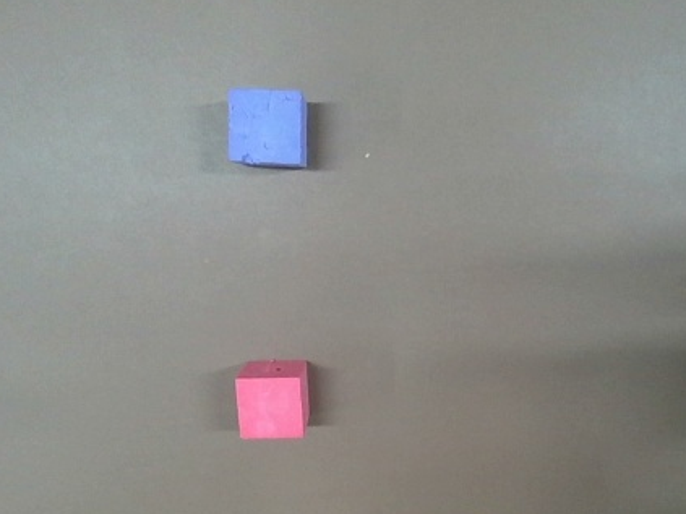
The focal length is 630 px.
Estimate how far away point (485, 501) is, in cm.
66.9
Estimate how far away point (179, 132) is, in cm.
57.9
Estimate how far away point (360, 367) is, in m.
0.634
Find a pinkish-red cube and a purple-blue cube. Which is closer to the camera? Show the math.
Pinkish-red cube: pixel (270, 385), depth ≈ 57.7 cm
Purple-blue cube: pixel (266, 117), depth ≈ 52.3 cm
Comparison: 52.3 < 57.7
Answer: purple-blue cube
